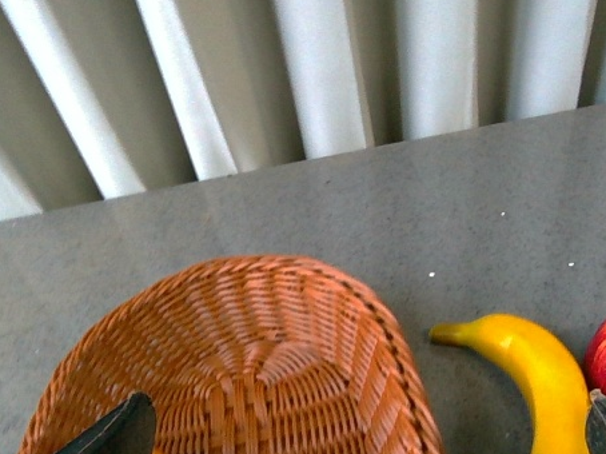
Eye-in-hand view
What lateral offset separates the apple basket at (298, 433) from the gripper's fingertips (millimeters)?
20 millimeters to the left
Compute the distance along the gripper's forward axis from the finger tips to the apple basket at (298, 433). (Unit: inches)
6.9 inches
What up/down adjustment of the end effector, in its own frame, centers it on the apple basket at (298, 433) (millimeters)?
173 millimeters down
